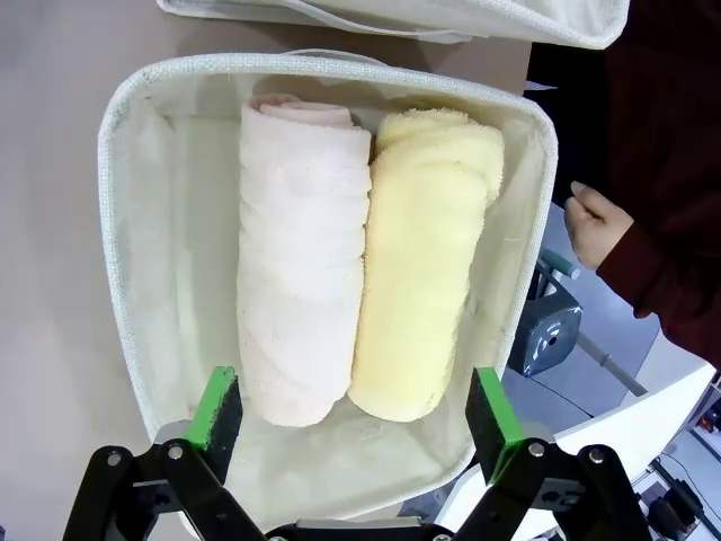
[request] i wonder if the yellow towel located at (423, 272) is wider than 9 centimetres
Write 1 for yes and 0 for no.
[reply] 0
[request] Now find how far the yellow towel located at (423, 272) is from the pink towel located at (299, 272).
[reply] 7 centimetres.
